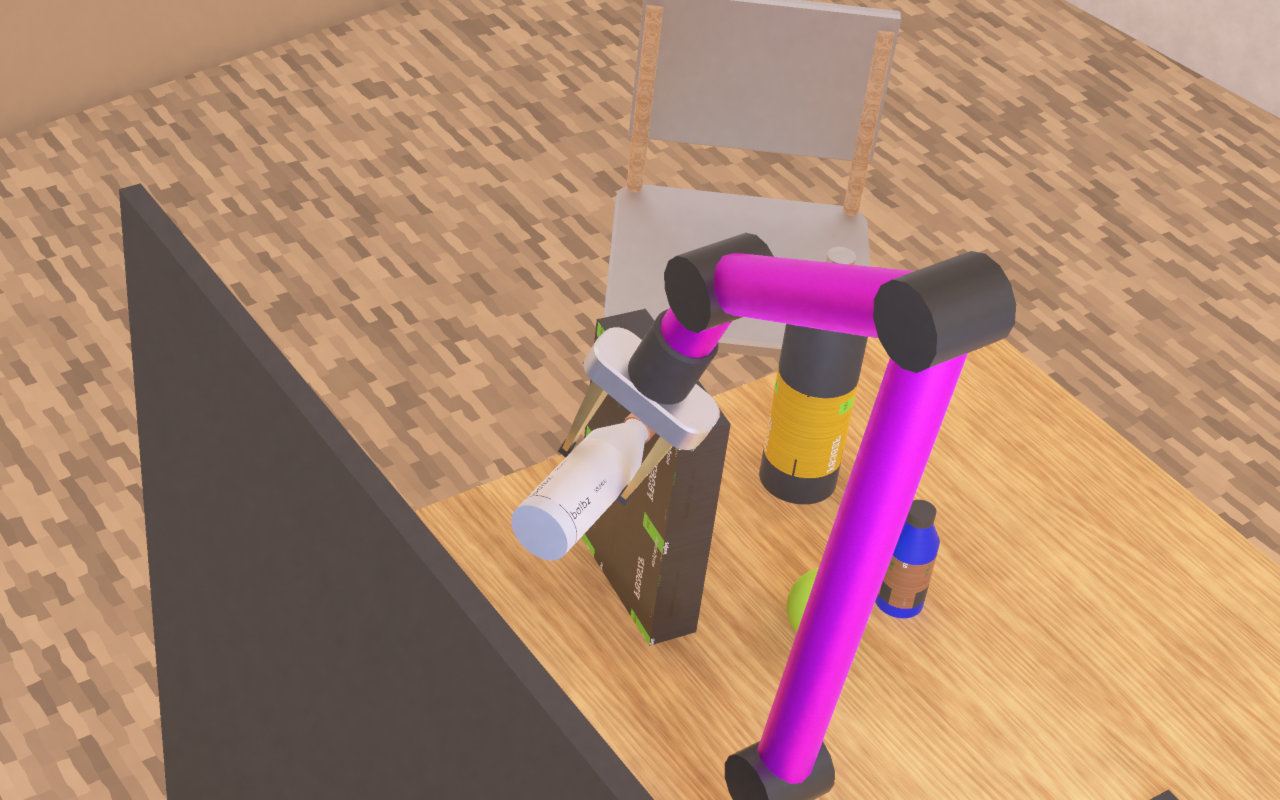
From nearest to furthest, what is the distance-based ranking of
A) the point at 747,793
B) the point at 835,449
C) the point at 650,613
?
the point at 747,793 < the point at 650,613 < the point at 835,449

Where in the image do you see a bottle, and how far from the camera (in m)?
(911, 564), 2.126 m

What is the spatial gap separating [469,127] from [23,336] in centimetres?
113.8

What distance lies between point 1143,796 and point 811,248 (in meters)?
1.640

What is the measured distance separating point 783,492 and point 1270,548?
1.755m

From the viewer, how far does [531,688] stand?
4.535ft

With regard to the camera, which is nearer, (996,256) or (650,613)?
(650,613)

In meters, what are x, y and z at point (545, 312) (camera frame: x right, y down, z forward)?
(-0.185, -0.172, 4.060)

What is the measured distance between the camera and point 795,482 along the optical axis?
2278 mm

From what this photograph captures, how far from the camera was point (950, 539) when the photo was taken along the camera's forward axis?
2.278m

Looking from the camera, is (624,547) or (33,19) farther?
(33,19)

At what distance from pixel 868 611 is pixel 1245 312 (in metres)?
2.916

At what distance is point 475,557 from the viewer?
2185 millimetres

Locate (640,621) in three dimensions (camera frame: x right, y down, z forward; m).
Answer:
(0.001, 0.227, 2.119)

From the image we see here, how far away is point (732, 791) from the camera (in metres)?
1.790

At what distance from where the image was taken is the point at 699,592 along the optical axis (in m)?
2.092

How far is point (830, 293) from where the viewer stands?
4.878ft

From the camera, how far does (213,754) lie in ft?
6.813
